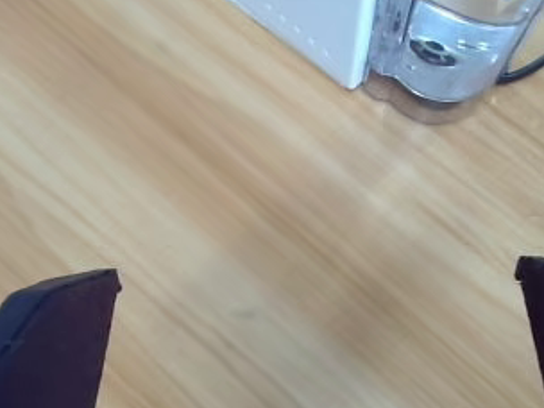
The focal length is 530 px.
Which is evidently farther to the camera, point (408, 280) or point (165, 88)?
point (165, 88)

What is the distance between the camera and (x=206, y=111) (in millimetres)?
356

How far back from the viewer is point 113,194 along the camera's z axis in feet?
1.11

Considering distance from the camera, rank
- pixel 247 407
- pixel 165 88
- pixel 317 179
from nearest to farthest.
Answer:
pixel 247 407, pixel 317 179, pixel 165 88

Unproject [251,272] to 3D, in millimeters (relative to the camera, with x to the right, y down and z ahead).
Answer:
(-12, 40, 313)

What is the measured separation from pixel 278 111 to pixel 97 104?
0.376 feet

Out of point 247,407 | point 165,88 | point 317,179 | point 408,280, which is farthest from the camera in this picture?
point 165,88

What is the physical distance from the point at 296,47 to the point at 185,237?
0.14 metres

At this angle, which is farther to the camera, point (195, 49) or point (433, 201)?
point (195, 49)

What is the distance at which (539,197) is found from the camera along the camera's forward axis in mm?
322

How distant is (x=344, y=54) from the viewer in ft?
1.08

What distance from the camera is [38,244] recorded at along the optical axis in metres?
0.33

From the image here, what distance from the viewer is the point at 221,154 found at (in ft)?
1.13

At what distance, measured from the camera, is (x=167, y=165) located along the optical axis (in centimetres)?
34.3

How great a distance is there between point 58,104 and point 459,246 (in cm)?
26.6

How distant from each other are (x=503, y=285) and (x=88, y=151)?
0.27 m

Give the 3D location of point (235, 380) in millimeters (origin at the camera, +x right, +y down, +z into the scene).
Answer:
(-21, 98, 289)

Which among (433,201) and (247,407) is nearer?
(247,407)

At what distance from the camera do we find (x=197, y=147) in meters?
0.35

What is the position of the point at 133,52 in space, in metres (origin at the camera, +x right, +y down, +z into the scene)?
(-0.089, -0.096, 0.376)

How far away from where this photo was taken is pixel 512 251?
310mm

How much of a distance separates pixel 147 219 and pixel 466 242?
0.19 m

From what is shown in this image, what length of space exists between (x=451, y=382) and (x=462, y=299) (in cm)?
4.9
